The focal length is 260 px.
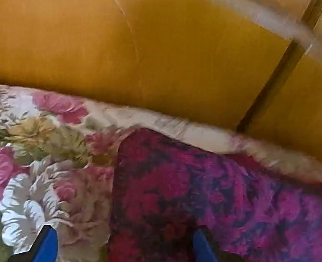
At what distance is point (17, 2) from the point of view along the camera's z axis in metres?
0.209

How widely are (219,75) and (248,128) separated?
0.091 meters

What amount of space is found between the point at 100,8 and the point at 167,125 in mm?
133

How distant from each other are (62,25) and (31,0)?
0.043 metres

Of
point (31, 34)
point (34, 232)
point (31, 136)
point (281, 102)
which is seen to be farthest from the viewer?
point (281, 102)

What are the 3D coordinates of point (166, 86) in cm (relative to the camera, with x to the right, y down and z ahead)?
(0.7, -5.0, 28.9)

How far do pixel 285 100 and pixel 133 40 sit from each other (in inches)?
7.61

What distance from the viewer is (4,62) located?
25.4 cm

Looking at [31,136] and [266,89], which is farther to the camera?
[266,89]

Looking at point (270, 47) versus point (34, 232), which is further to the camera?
point (270, 47)

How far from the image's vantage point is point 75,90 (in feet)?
0.944

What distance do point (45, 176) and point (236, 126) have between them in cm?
24.3

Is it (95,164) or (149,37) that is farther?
(149,37)

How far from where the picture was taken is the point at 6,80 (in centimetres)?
27.0

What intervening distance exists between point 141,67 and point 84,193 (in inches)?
6.13

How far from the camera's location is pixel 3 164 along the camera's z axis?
161 millimetres

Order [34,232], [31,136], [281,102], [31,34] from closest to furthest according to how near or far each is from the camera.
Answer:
[34,232], [31,136], [31,34], [281,102]

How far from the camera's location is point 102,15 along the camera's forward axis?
23.0 centimetres

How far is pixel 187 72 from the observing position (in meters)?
0.277

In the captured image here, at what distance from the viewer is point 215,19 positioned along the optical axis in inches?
9.25

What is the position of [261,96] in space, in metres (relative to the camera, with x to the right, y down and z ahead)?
(0.122, -0.043, 0.297)

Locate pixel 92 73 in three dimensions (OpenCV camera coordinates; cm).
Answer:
(-7.4, -6.5, 27.5)

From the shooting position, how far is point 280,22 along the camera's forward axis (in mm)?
231
